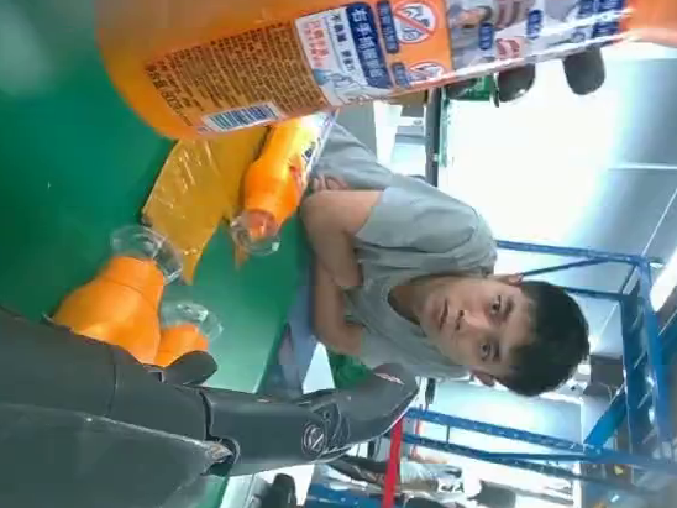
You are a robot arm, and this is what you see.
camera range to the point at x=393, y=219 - 86.0 centimetres
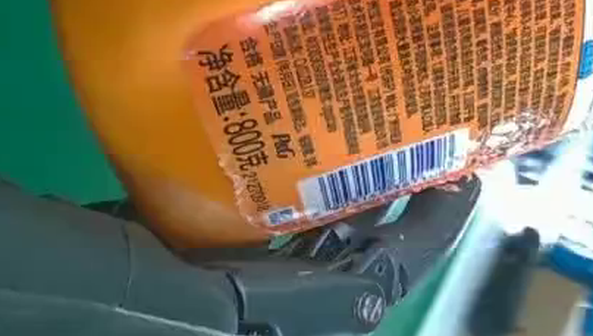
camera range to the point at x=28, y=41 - 22.4 centimetres
